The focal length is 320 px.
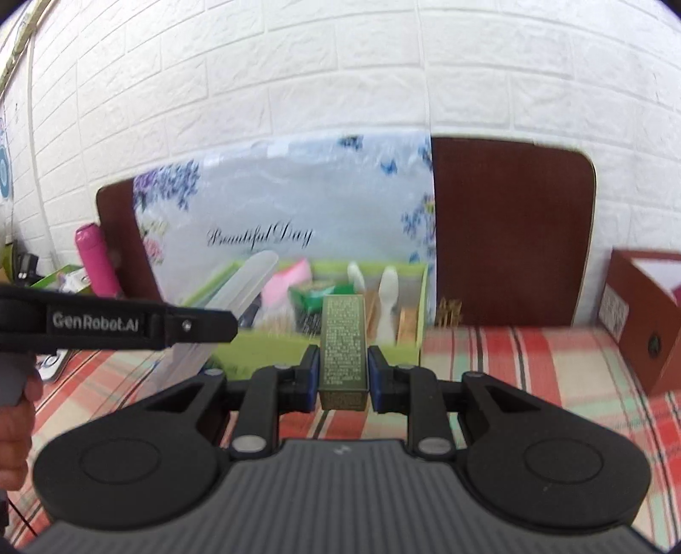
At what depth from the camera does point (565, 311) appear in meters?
0.355

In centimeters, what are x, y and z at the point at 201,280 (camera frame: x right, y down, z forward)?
(-23.6, 0.5, 49.5)

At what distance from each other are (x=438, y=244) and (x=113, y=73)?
0.656m

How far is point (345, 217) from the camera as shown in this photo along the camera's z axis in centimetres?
38.7

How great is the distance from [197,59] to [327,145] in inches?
10.31

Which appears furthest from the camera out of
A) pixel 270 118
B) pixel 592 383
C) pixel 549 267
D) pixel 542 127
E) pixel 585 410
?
pixel 270 118

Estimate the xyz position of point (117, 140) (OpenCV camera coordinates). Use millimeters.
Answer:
(-429, -260, 450)

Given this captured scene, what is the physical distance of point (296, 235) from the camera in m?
0.413

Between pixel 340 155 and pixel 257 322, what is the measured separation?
21.4 centimetres

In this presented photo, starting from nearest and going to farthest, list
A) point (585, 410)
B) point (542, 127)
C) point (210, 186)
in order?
point (585, 410), point (542, 127), point (210, 186)

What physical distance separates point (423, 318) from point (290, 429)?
167mm

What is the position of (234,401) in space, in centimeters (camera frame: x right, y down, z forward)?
(-3.2, 3.7, 8.6)

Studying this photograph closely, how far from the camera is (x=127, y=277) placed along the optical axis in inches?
21.93

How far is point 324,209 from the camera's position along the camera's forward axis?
38.8cm

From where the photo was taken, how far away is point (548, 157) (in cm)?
29.1

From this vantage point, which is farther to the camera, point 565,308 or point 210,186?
point 210,186

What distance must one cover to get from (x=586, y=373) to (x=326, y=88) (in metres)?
0.464

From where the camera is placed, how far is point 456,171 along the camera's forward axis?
33.1cm

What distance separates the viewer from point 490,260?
0.361 metres

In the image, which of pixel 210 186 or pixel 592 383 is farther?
pixel 210 186

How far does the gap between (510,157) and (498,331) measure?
8.61 inches

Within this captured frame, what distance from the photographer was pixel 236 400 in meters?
0.086
